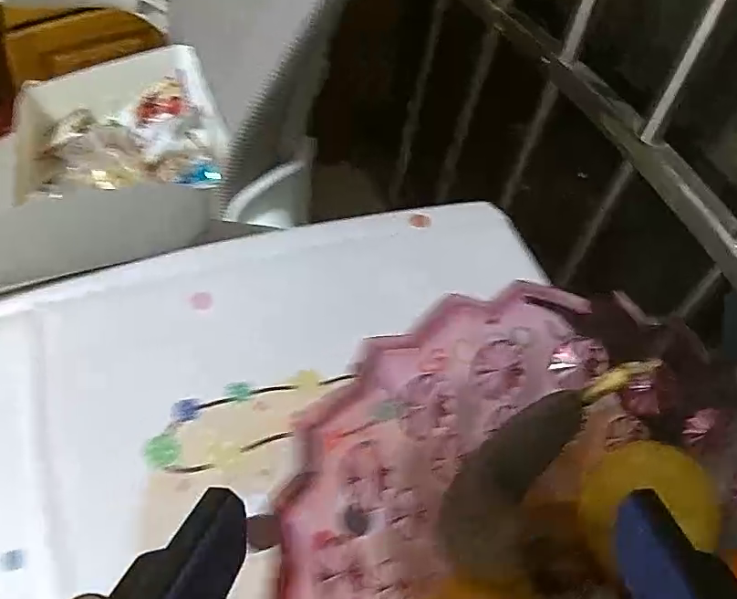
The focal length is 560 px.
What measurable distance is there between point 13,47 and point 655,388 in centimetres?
105.9

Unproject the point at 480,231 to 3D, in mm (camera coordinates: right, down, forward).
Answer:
(77, -48, 384)

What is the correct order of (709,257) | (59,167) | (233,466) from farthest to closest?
(59,167)
(709,257)
(233,466)

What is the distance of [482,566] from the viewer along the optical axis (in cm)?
17.1

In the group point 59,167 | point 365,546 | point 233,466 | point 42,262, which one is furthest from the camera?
point 59,167

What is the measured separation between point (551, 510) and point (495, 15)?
0.49 m

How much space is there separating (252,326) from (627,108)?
34.1cm

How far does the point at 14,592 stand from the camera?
202mm

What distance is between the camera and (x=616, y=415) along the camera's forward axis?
0.887 feet

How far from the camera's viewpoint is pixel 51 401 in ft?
0.87

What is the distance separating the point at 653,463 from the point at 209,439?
8.29 inches

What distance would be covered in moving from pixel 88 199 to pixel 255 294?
13.5cm

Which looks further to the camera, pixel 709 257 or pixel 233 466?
pixel 709 257

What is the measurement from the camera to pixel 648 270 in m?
0.42

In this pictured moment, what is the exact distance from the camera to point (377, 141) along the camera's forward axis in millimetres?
873

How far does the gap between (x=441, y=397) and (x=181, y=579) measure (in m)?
0.18

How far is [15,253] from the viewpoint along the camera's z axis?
0.983 ft

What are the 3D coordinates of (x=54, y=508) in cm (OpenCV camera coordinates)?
(-15.8, 9.8, 23.2)

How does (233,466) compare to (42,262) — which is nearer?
(233,466)

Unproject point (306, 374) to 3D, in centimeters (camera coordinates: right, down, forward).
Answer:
(-3.4, 4.0, 29.7)

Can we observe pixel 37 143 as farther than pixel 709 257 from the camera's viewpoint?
Yes

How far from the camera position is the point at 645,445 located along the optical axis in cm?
22.3

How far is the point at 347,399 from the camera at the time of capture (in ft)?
0.71
